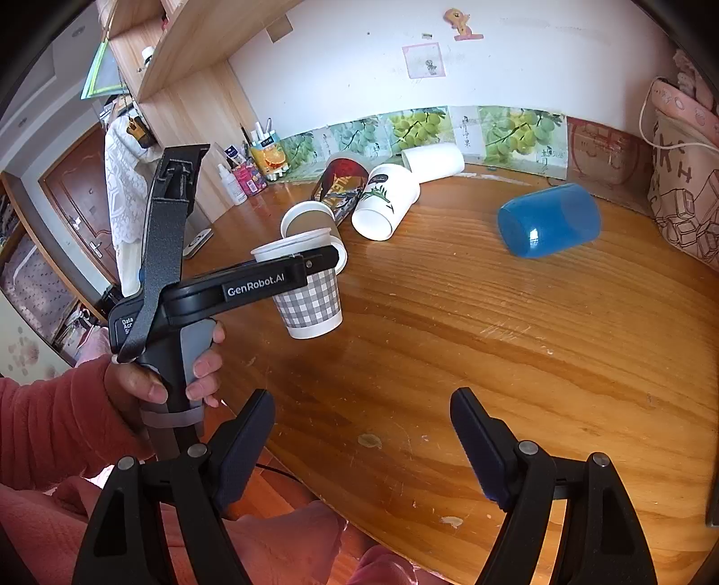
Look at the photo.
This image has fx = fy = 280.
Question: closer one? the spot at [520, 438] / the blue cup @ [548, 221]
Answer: The spot at [520, 438].

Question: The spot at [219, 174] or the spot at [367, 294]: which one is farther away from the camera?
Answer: The spot at [219, 174].

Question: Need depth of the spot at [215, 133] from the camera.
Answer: 561 mm.

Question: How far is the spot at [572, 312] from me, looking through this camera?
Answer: 189 mm.

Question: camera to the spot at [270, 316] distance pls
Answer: 308 mm.

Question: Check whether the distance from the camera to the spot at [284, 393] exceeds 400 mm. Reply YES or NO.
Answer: NO.

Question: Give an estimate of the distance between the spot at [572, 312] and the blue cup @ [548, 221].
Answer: 85 mm.

